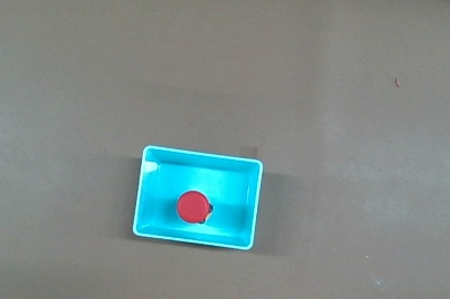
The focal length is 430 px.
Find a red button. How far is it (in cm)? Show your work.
Pixel: (193, 204)
Endpoints: (182, 195), (205, 219)
Apparent span = sqrt((205 - 182)^2 + (219 - 195)^2) = 33 px
Actual span ≈ 3.9 cm
Depth = focal length * actual span / apparent span = 430 * 3.9 / 33 = 50.8 cm
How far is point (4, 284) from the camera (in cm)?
57.9
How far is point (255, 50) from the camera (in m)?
0.579
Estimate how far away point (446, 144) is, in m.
0.585
